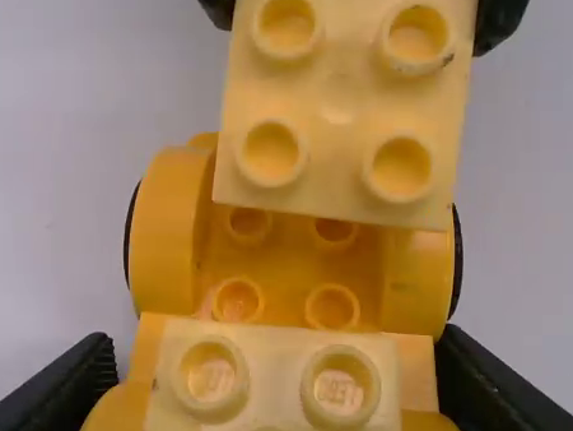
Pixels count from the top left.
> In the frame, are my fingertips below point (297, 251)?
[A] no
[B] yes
[B]
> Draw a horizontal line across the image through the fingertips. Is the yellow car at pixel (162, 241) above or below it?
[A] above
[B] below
[A]
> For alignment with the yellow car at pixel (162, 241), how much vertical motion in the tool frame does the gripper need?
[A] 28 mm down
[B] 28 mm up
[B]
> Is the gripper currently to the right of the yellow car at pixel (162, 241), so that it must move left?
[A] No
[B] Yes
[B]
